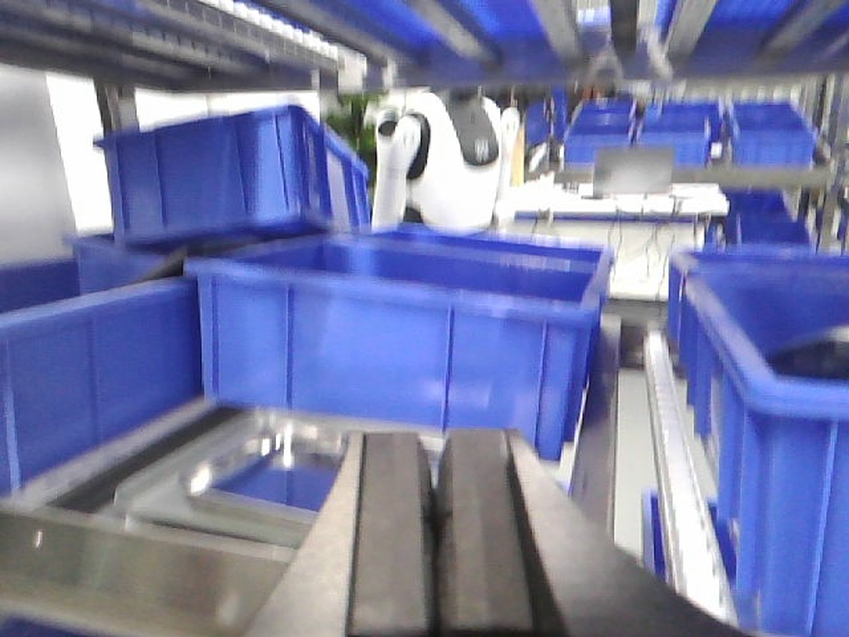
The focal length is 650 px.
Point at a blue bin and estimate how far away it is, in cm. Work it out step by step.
Location: (398, 325)
Endpoints: (199, 307), (591, 353)
Span in the image = √((591 − 199)² + (353 − 307)²) = 395 px
Actual span ≈ 45.3 cm
Distance from the camera = focal length × actual span / span in the image = 650 × 45.3 / 395 = 74.5 cm
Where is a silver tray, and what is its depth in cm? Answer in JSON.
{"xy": [239, 467], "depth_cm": 65.9}
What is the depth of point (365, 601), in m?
0.077
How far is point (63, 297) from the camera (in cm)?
100.7
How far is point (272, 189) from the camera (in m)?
1.027
